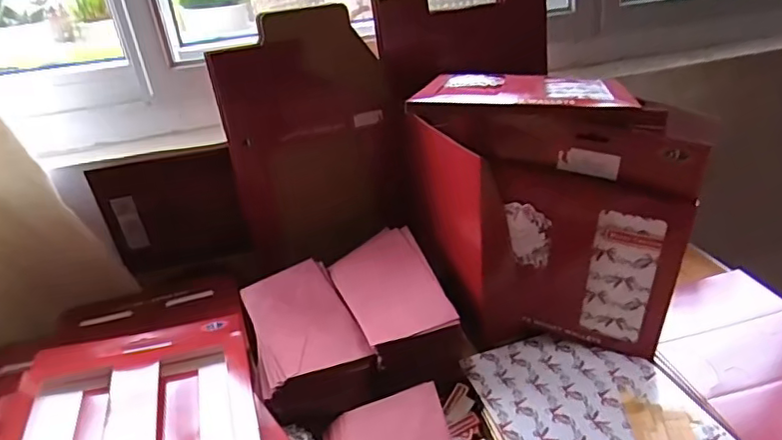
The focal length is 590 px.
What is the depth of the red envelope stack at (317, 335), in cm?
63.7
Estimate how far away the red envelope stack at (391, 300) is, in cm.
65.3
